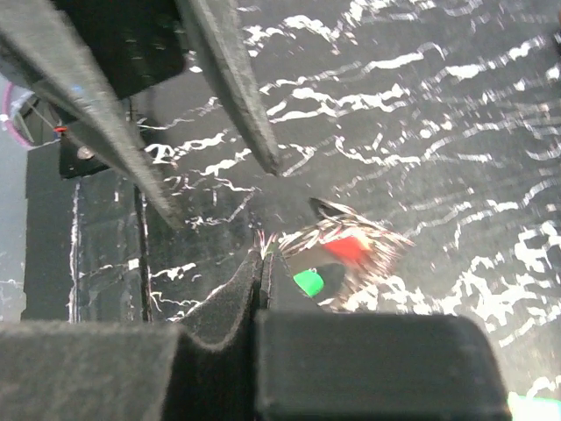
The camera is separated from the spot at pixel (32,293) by 36.1 cm.
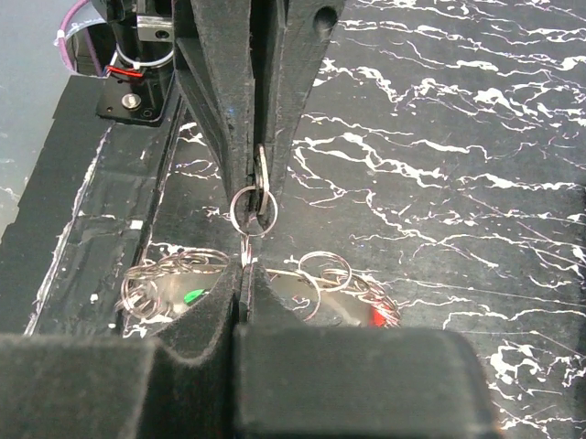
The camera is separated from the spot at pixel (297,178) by 40.3 cm.
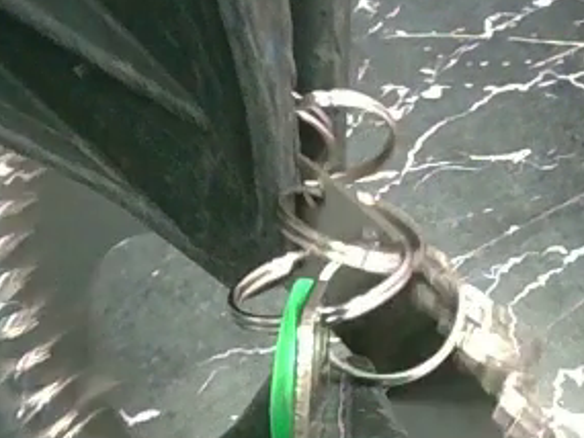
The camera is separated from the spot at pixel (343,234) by 13.7 cm.
